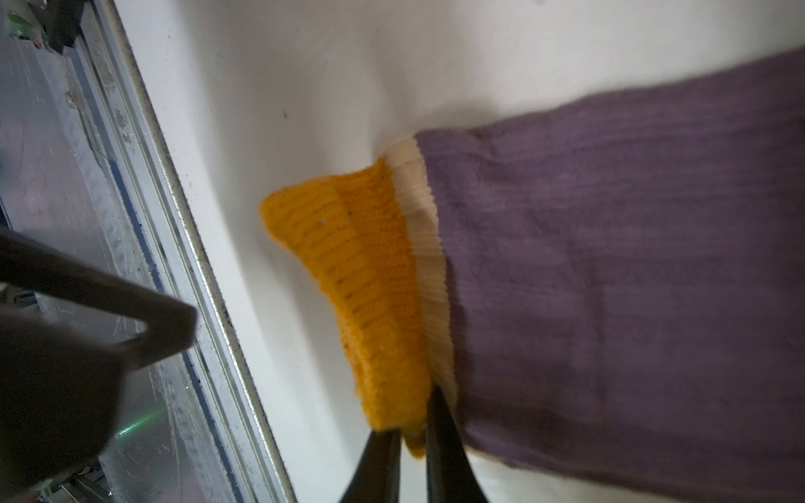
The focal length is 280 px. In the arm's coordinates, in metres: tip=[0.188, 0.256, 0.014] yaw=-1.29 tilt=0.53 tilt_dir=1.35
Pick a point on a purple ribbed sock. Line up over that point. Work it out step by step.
Purple ribbed sock: pixel (610, 283)
Where the gripper would land: (419, 386)
Gap right in the image ≈ 0.051 m
Gap up in the image ≈ 0.049 m
Image right, in the arm's axes = (cos(yaw), sin(yaw)) = (cos(-1.29), sin(-1.29)) = (0.277, -0.961)
Image up, in the arm's axes = (-sin(yaw), cos(yaw)) = (0.961, 0.277)
Move = gap right × image right + gap up × image up = 0.051 × (0.277, -0.961) + 0.049 × (0.961, 0.277) = (0.061, -0.035) m
New position = tip + move = (0.188, 0.256) + (0.061, -0.035) = (0.249, 0.221) m
Distance to move = √(0.061² + (-0.035)²) = 0.070 m
Lined up already (within 0.02 m)? 0.070 ≥ 0.02, so no
